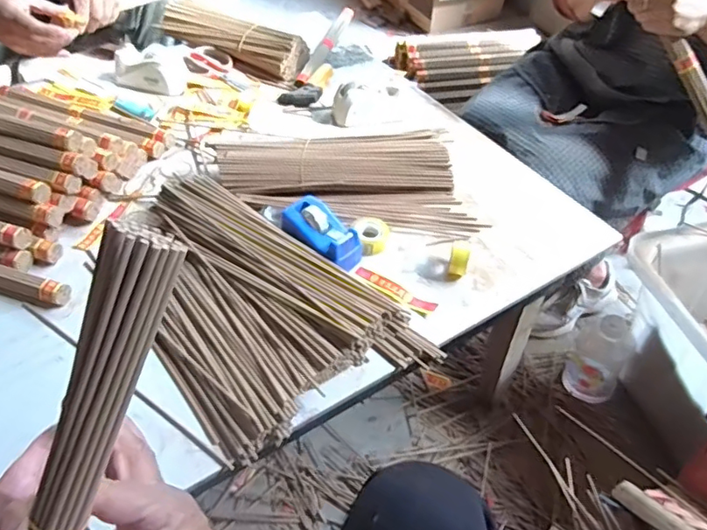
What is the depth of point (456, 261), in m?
0.66
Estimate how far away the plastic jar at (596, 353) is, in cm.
101.0
